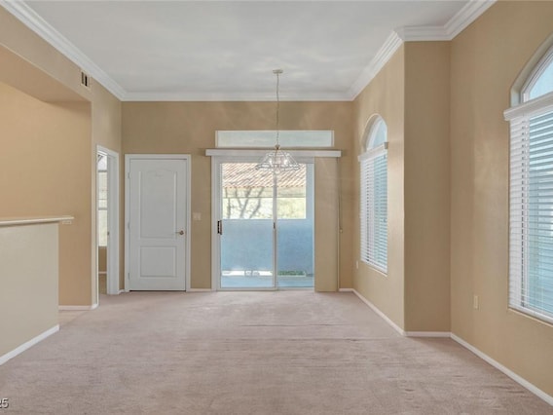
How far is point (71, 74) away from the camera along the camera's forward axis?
4.69m

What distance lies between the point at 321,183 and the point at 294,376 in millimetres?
3778

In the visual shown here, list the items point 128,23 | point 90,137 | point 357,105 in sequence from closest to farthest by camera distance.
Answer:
point 128,23 → point 90,137 → point 357,105

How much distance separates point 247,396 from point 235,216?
391cm

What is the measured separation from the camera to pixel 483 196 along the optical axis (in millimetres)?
3631

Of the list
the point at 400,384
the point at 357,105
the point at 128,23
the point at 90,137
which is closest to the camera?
the point at 400,384

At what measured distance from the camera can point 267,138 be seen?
6.61m

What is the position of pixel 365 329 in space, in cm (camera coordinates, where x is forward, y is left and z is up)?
(446, -91, -125)

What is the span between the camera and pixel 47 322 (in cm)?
414

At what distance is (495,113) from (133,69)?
4064 mm

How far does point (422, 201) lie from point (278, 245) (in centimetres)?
285

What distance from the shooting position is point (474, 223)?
12.4ft

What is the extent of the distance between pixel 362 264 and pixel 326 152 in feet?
5.74

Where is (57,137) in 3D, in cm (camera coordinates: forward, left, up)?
(517, 264, 84)

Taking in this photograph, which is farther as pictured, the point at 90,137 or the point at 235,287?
the point at 235,287

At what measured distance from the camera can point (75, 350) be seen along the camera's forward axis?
148 inches

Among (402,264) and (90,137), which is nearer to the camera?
(402,264)

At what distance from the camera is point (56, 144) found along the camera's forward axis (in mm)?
5165

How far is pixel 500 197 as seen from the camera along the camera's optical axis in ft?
11.1

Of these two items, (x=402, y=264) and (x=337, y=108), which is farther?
(x=337, y=108)

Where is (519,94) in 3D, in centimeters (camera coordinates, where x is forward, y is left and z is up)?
(325, -179, 83)

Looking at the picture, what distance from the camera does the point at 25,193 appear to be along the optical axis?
517 cm

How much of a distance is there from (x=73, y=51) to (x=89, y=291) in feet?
9.12
